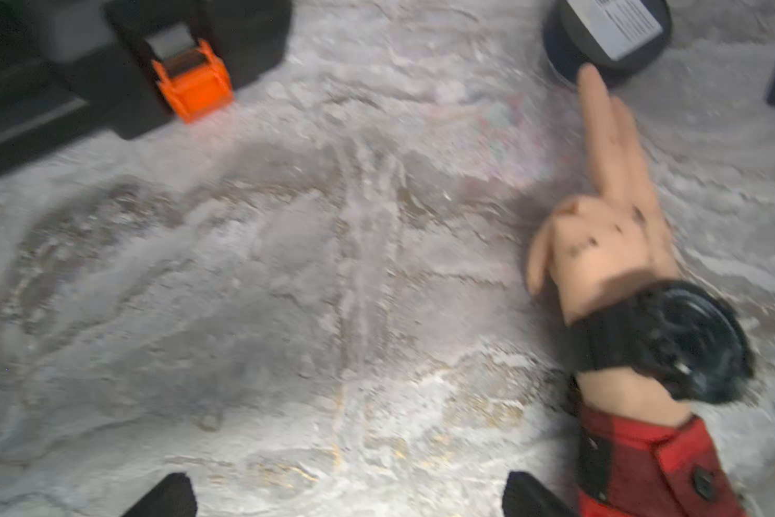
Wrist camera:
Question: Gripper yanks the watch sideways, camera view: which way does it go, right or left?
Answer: Left

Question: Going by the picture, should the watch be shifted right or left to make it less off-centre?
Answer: Left

